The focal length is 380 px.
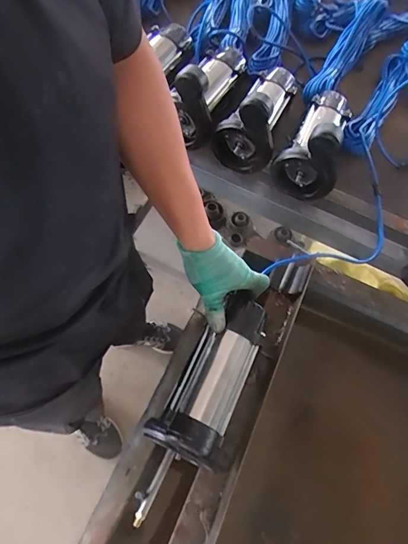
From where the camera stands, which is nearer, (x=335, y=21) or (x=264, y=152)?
(x=264, y=152)

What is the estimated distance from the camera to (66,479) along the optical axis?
1147 millimetres

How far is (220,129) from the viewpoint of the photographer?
727mm

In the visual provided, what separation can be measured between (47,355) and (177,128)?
296 mm

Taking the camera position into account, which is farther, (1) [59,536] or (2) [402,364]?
(1) [59,536]

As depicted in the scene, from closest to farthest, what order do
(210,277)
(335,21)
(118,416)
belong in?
(210,277)
(335,21)
(118,416)

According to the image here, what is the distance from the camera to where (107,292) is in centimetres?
41.9

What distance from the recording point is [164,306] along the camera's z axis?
1.561 m

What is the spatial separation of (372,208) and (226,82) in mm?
398

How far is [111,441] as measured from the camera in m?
1.215

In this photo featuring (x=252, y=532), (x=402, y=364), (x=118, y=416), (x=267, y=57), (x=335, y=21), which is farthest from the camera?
(x=118, y=416)

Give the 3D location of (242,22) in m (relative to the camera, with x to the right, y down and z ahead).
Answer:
(0.089, -0.578, 0.882)

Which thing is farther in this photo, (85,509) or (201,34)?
(85,509)

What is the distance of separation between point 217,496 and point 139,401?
82.0 centimetres

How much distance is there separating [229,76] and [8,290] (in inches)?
26.80

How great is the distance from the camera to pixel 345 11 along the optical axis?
3.219 ft

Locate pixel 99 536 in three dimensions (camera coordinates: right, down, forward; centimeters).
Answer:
(-13.4, 34.2, 49.1)

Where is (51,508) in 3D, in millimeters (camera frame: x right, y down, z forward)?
(-440, 683, 1099)

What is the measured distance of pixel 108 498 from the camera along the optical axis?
52.2 centimetres

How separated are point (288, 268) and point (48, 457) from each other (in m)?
0.989

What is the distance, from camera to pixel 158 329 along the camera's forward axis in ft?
4.451

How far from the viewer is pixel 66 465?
1.169m

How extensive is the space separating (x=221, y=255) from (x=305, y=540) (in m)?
0.552
